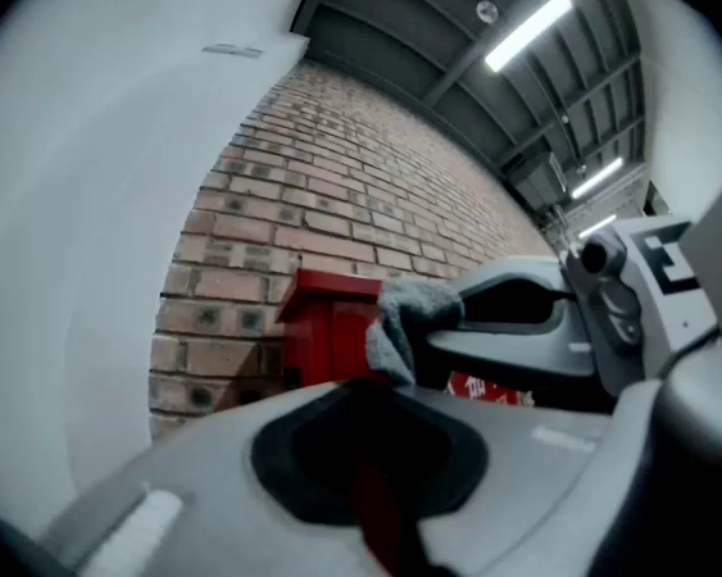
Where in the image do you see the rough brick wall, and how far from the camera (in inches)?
(358, 178), 21.9 inches
